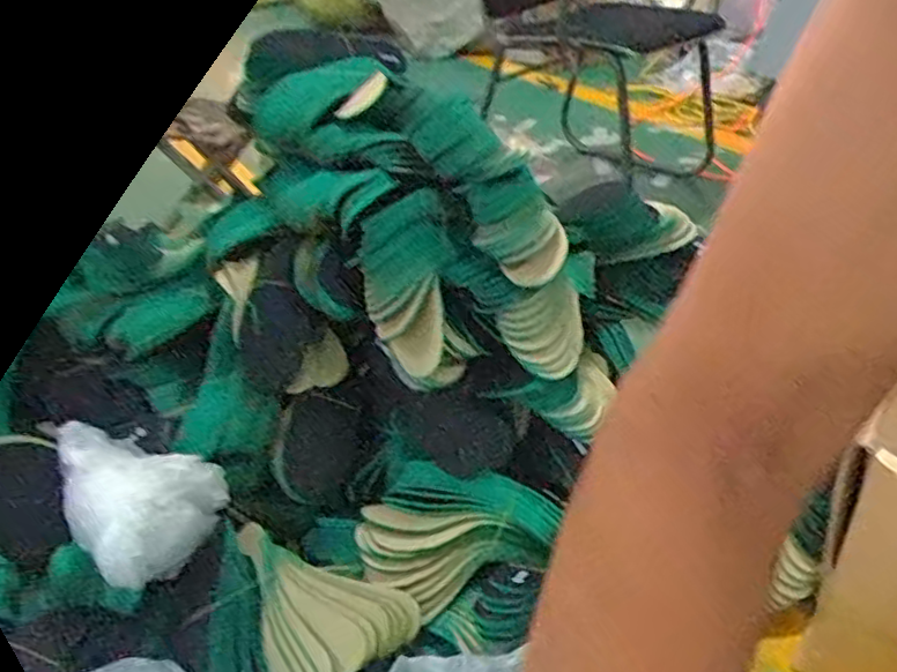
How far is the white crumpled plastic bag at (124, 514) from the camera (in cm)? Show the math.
Edges: (62, 501), (230, 501)
Actual span ≈ 19.4 cm
Span in pixels = 230 - 62 = 168 px
Focal length ≈ 770 px
Distance = focal length · actual span / span in pixels = 770 · 19.4 / 168 = 88.9 cm
